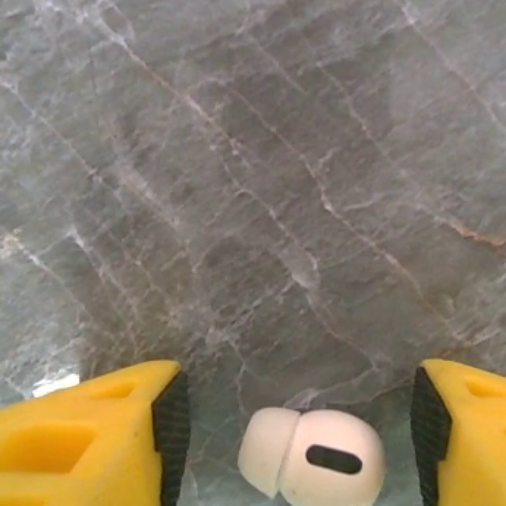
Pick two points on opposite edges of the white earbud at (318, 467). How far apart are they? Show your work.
True span: about 2.2 cm
Edge pixels: (239, 464), (383, 471)
Span in pixels = sqrt((383 - 239)^2 + (471 - 464)^2) = 144 px
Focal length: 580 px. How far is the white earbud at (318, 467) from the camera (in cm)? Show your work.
Distance from the camera = focal length * true span / span in pixels = 580 * 2.2 / 144 = 8.9 cm
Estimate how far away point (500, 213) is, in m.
0.09
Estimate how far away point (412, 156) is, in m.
0.09
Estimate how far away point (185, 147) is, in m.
0.09
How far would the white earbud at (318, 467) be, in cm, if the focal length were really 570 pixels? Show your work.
Distance from the camera = focal length * true span / span in pixels = 570 * 2.2 / 144 = 8.7 cm
